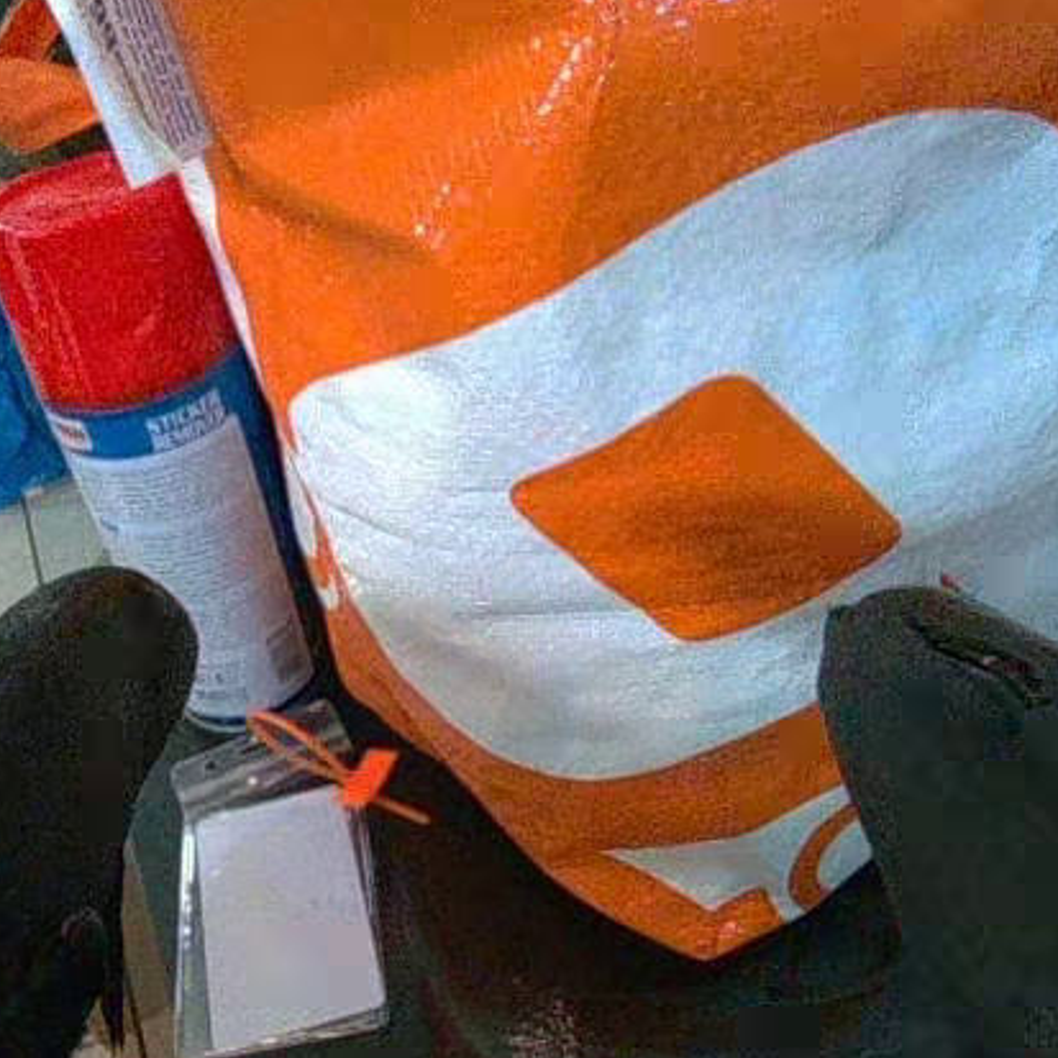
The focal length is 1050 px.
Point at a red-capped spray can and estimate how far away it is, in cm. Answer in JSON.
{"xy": [98, 262], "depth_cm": 26.6}
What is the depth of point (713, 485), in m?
0.200
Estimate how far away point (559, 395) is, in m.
0.189
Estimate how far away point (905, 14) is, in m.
0.157
